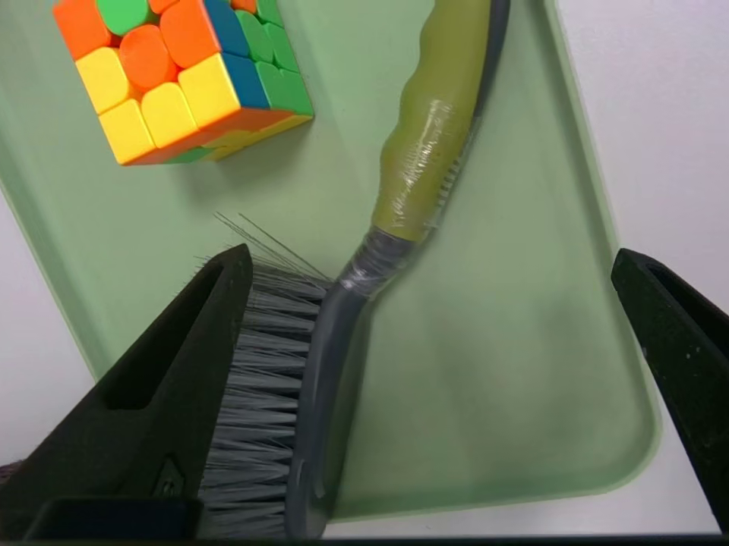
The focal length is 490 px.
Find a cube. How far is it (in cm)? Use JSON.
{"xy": [184, 61], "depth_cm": 15.5}
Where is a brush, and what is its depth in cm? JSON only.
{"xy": [275, 461], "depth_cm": 20.0}
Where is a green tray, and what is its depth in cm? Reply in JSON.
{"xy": [508, 418], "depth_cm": 22.0}
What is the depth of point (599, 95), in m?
0.179
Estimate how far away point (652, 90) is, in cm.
17.4
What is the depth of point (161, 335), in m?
0.089
